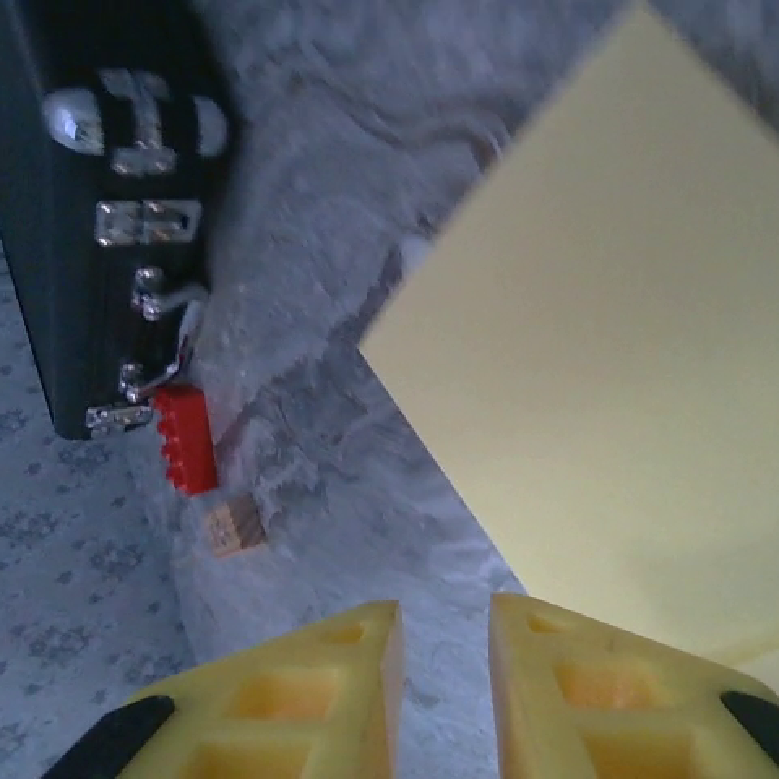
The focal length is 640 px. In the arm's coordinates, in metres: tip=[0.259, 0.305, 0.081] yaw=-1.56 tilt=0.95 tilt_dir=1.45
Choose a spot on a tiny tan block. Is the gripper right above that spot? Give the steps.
Tiny tan block: pixel (234, 523)
Spot straight below the gripper: (659, 519)
Offset right in the picture ≈ -0.251 m
Offset up in the picture ≈ -0.115 m
Picture right, in the arm's axes = (cos(yaw), sin(yaw)) = (cos(-1.56), sin(-1.56)) = (0.011, -1.000)
Picture up, in the arm's axes = (-sin(yaw), cos(yaw)) = (1.000, 0.011)
Move = offset right × picture right + offset up × picture up = -0.251 × (0.011, -1.000) + (-0.115) × (1.000, 0.011) = (-0.118, 0.250) m
New position = tip + move = (0.259, 0.305) + (-0.118, 0.250) = (0.141, 0.555) m
Distance to move = √((-0.118)² + 0.250²) = 0.276 m
Lined up (within 0.02 m)? 0.276 ≥ 0.02, so no
